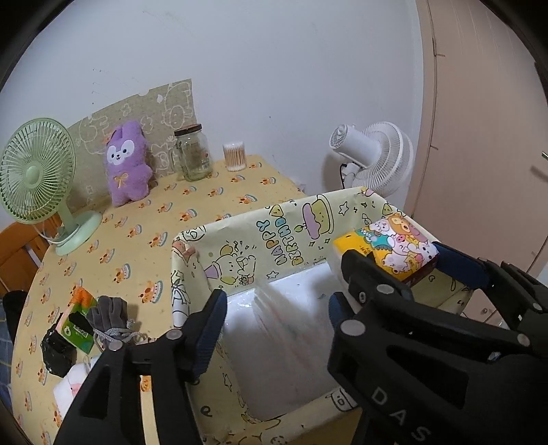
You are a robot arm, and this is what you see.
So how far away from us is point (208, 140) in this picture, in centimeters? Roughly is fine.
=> Roughly 56 centimeters.
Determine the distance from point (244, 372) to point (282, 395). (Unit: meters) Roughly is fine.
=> Roughly 0.04 meters.
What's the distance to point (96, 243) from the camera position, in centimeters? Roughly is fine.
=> Roughly 33 centimeters.
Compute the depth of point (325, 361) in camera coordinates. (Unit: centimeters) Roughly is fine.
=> Roughly 16 centimeters.
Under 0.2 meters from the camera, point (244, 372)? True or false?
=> True.
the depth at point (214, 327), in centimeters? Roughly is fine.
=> Roughly 9 centimeters.
